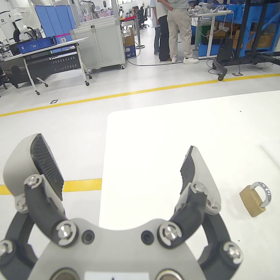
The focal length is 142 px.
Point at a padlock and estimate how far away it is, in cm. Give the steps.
Location: (252, 204)
Endpoints: (249, 185), (264, 210)
Apparent size = sqrt((264 - 249)^2 + (210 - 185)^2) = 29 px
Physical size ≈ 4.3 cm
Depth = focal length * physical size / apparent size = 142 * 4.3 / 29 = 21.1 cm
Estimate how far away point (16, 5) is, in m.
4.95
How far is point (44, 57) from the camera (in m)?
2.49
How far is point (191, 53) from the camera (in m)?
2.61
